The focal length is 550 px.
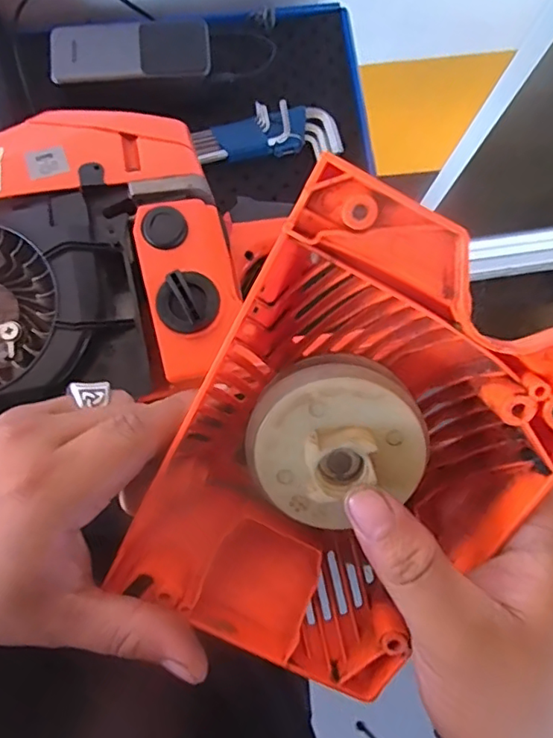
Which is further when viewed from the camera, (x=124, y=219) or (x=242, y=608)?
(x=124, y=219)

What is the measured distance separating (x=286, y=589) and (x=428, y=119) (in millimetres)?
710

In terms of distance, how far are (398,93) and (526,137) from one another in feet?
2.579

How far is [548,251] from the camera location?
1.473 m

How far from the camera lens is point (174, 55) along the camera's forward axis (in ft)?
1.477

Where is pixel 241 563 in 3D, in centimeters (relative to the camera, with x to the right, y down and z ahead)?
(-1.6, 8.6, 24.1)

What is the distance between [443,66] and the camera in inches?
27.03

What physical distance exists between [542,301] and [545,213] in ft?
0.732

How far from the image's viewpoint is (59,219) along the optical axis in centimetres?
30.4

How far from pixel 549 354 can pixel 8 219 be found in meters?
0.278

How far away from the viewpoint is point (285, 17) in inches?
20.40

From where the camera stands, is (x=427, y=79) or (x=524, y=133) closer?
(x=427, y=79)

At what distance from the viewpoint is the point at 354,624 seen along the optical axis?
0.243 meters

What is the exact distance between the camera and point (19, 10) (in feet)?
1.559

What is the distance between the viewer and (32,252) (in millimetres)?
296

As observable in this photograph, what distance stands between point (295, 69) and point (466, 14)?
0.234m

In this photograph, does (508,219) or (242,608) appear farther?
(508,219)

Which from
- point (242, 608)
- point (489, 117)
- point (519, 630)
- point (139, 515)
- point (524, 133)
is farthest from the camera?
point (524, 133)

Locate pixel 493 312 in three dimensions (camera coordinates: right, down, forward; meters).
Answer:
(0.579, -0.149, 1.522)

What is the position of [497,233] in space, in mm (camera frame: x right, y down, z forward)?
(548, -334, 1421)

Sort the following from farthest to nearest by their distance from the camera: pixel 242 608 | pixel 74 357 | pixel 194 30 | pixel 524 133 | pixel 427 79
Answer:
pixel 524 133, pixel 427 79, pixel 194 30, pixel 74 357, pixel 242 608

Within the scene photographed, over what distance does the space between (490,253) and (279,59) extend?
1.067 m

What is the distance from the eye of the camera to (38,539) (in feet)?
0.614
